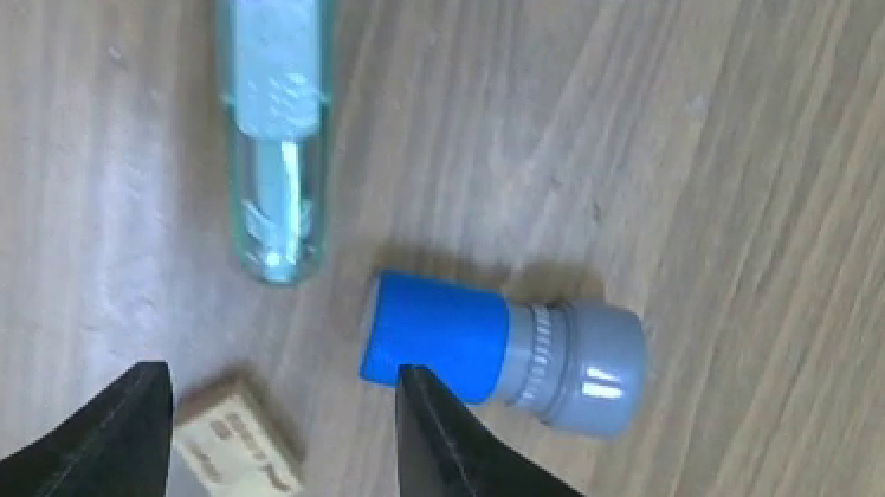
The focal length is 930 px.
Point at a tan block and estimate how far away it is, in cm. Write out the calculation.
Position in the image: (235, 448)
Endpoints: (194, 476), (276, 422)
Apparent size = √((276 - 194)² + (476 - 422)²) = 98 px
Actual size ≈ 2.5 cm
Distance from the camera = focal length × actual size / apparent size = 930 × 2.5 / 98 = 23.7 cm
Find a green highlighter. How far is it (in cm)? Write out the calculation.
Position in the image: (275, 91)
Endpoints: (221, 94), (330, 94)
Apparent size = 330 - 221 = 109 px
Actual size ≈ 2.4 cm
Distance from the camera = focal length × actual size / apparent size = 930 × 2.4 / 109 = 20.5 cm
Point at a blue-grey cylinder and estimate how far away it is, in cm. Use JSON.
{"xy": [505, 353], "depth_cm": 21.3}
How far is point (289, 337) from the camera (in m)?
0.239
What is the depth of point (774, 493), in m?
0.262
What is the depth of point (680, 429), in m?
0.254
